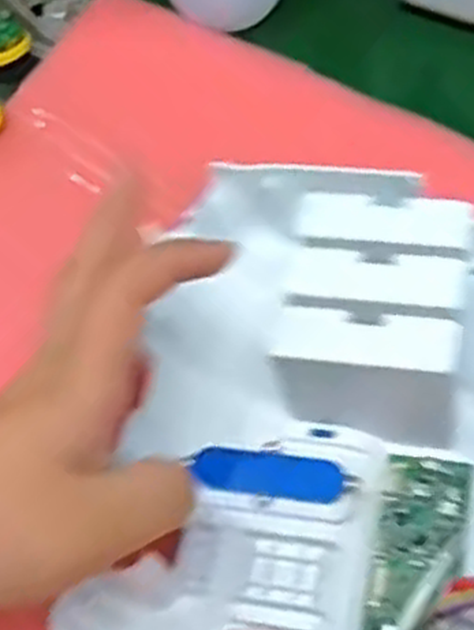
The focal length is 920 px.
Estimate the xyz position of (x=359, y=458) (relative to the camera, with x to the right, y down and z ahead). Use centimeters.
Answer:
(4.3, 5.1, 31.9)

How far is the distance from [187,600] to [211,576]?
0.43 inches

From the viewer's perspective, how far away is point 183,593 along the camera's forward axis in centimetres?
30.7

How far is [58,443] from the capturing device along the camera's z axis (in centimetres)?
25.4

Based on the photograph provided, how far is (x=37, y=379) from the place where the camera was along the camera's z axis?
0.27 metres

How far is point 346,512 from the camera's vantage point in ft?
1.01

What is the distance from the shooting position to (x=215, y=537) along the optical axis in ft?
1.02

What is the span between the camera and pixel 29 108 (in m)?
0.45

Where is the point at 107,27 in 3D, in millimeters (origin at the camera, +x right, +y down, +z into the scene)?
(-63, -142, 467)

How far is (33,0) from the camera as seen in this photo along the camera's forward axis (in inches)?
19.26

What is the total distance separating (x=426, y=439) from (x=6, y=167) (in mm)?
234

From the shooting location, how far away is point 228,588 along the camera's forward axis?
30.5cm

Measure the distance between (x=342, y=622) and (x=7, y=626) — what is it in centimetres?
11.3

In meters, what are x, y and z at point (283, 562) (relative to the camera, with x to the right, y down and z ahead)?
(0.016, 0.083, 0.305)

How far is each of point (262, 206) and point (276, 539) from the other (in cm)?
12.6

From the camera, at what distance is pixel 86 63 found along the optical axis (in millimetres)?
463
